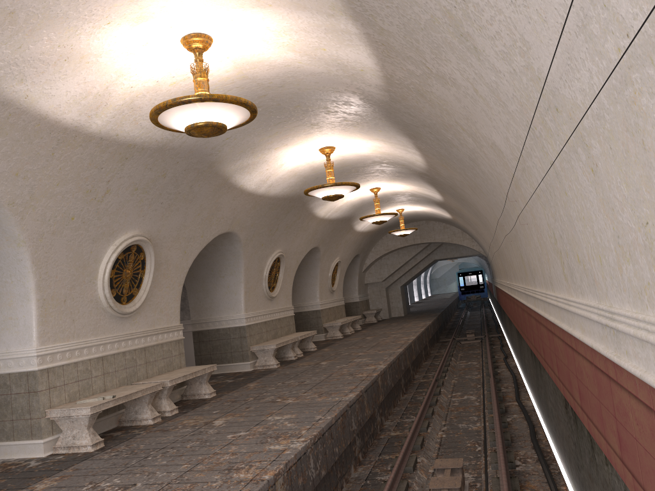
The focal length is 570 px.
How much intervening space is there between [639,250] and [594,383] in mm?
1733

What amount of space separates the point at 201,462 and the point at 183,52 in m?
4.00

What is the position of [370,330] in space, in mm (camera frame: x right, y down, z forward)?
(1492, 2950, 19598)

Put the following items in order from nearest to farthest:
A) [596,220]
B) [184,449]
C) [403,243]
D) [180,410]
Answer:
[596,220], [184,449], [180,410], [403,243]

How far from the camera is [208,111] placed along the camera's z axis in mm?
5084

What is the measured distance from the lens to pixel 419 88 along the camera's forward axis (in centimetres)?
528

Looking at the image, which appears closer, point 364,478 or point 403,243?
point 364,478

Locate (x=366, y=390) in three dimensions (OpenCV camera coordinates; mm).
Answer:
(584, 2188, 8565)

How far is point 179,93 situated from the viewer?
6458 mm

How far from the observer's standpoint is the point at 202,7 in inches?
191

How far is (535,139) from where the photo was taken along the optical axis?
3128mm

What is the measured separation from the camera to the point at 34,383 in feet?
21.4

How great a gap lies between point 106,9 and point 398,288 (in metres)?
22.8

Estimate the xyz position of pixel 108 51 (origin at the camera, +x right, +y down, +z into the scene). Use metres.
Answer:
(-2.02, -1.79, 5.24)

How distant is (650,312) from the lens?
6.60ft

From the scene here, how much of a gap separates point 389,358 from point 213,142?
585cm

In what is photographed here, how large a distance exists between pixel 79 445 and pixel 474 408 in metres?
7.54

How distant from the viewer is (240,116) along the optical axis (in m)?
5.36

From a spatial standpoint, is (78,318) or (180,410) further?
(180,410)

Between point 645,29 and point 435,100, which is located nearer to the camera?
point 645,29

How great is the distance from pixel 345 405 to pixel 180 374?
109 inches

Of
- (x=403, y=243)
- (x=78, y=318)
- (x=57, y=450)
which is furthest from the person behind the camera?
(x=403, y=243)

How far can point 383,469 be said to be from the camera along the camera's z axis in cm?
775
